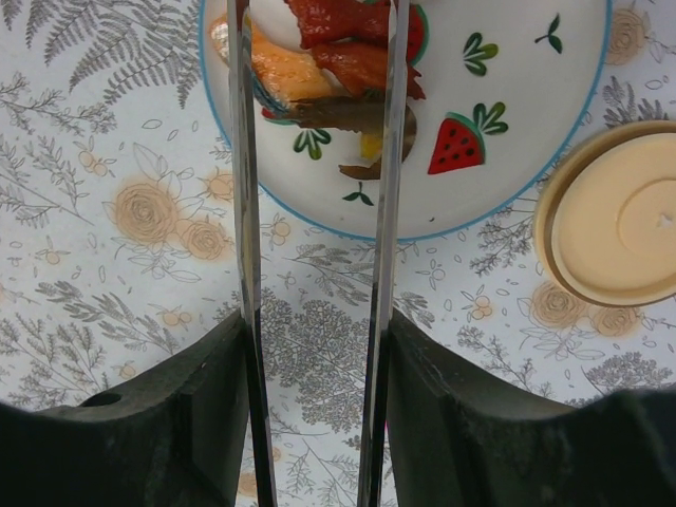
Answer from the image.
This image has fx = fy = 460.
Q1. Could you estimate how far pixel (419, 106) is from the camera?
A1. 256 millimetres

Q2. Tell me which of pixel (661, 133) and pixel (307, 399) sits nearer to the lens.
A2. pixel (661, 133)

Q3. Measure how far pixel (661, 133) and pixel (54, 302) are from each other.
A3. 396 millimetres

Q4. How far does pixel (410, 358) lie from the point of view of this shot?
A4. 97 millimetres

